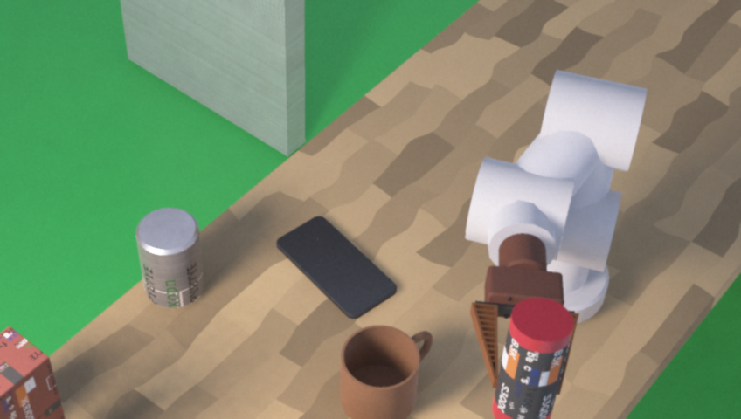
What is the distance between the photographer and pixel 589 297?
1.56 metres

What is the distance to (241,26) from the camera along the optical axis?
8.420ft

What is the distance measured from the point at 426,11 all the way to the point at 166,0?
69.2 cm

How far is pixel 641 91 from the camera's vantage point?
57.06 inches

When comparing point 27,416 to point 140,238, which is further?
point 140,238

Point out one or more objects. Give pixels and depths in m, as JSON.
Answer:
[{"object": "can", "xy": [170, 257], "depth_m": 1.495}, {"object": "phone", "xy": [336, 267], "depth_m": 1.612}]

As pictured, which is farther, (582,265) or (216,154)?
(216,154)

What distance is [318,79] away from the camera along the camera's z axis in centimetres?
291.0

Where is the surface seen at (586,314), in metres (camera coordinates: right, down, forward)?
(0.264, 0.129, 1.565)

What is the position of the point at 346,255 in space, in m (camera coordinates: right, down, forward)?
(-0.030, 0.058, 1.626)

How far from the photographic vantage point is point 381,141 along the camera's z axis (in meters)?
1.78

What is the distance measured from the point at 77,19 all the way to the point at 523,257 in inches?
76.45

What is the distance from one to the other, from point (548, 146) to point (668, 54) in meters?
0.57

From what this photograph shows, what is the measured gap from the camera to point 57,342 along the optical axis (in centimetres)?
239.8

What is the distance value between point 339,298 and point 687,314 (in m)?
0.43

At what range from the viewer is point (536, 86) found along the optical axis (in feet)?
6.11

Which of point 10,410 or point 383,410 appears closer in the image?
point 10,410

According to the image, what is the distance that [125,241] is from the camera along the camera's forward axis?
2.57 meters
